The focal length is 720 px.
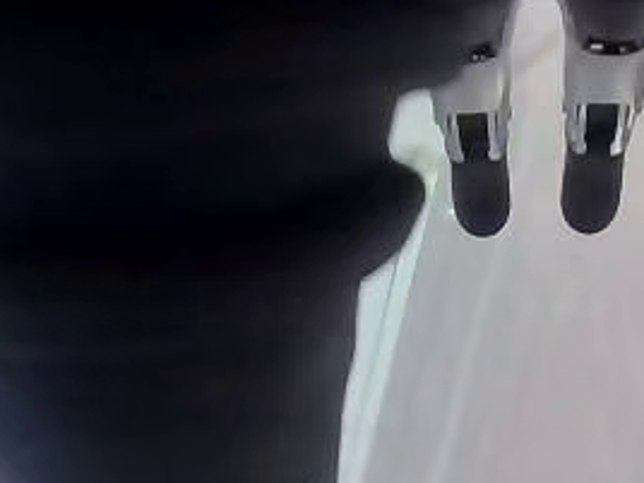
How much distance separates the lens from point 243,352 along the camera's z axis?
0.223 ft

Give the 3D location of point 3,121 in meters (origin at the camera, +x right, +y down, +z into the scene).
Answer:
(-0.021, -0.007, 0.058)

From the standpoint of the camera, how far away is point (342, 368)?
0.245 ft

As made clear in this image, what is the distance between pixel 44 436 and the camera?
0.217ft

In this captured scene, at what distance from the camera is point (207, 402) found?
0.068m

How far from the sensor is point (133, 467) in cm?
6.9

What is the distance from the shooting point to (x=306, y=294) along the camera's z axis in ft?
0.217

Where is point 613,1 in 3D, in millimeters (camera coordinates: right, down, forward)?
(25, -21, 65)

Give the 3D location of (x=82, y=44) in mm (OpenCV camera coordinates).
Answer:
(-15, -12, 55)

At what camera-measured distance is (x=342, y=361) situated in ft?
0.242

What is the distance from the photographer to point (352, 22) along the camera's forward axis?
2.20 inches

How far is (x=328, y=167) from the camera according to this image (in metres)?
0.063

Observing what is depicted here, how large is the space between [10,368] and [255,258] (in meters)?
0.021

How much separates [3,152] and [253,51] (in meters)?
0.019
